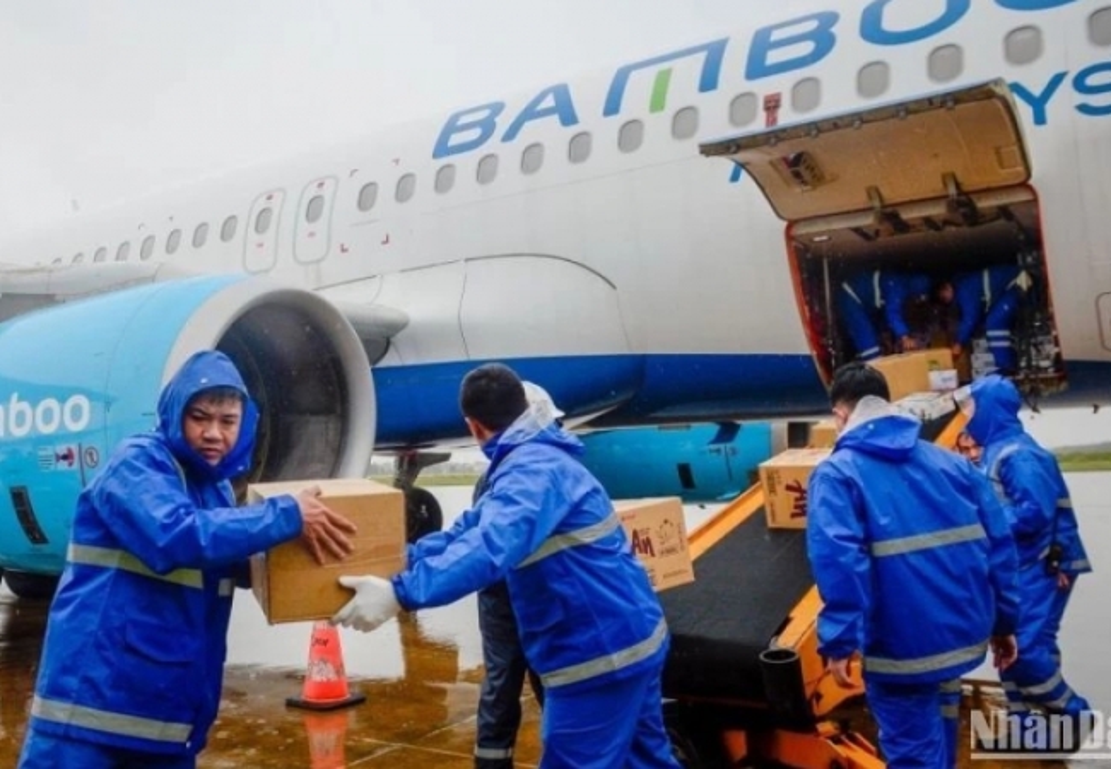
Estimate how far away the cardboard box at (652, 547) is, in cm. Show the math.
Endpoints: (645, 498), (661, 591)
Real size ~ 32.4 cm
Size in the image = sqrt((661 - 645)**2 + (591 - 498)**2) = 94 px
Focal length ~ 1130 px
Distance from the camera = focal length * real size / size in the image = 1130 * 32.4 / 94 = 389.5 cm
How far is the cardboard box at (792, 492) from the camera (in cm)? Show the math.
Endpoints: (794, 448), (794, 529)
Real size ~ 32.0 cm
Size in the image = 529 - 448 = 81 px
Distance from the camera = focal length * real size / size in the image = 1130 * 32.0 / 81 = 446.4 cm
